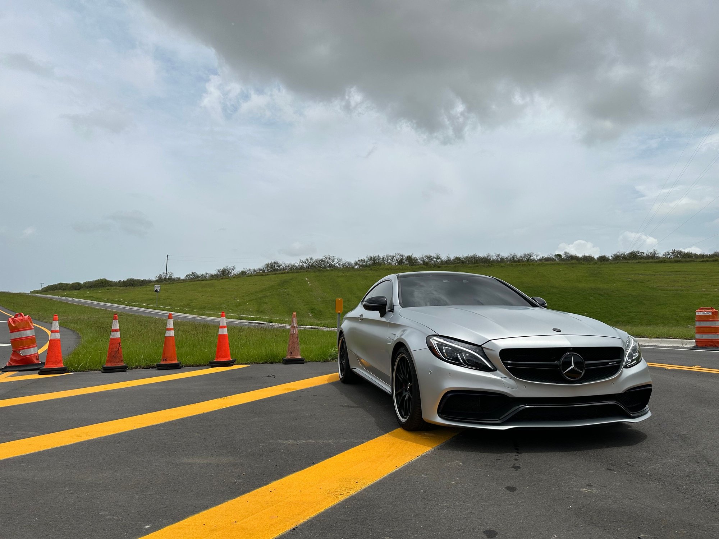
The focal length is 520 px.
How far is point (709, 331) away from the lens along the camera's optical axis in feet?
41.3

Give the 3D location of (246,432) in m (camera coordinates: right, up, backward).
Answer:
(-1.00, -1.44, -4.62)

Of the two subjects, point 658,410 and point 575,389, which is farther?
point 658,410

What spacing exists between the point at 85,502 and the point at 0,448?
70.2 inches

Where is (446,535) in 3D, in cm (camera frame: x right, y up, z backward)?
(42, -129, -254)

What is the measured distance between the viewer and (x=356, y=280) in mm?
63062

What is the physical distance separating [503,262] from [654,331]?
53.5 m

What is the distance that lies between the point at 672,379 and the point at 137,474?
6.99 metres

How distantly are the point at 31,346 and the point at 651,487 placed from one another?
9739 millimetres

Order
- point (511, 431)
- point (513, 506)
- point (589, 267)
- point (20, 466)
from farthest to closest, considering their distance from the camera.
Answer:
point (589, 267), point (511, 431), point (20, 466), point (513, 506)

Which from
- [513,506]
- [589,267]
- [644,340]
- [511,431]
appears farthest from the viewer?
[589,267]

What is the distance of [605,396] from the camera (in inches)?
156

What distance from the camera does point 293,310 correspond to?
4741cm

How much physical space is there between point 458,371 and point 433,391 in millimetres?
279

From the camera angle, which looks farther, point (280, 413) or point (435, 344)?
point (280, 413)

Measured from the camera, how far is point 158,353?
10406 millimetres

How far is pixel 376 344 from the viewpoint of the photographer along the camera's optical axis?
5637 millimetres

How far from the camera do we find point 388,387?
17.1 ft

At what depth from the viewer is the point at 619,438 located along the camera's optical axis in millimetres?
4215

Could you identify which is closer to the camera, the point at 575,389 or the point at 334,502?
the point at 334,502

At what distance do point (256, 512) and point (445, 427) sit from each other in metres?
2.26

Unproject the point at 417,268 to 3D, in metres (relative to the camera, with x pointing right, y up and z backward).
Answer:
(7.79, 0.17, -70.50)

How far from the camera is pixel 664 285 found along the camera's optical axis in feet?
163
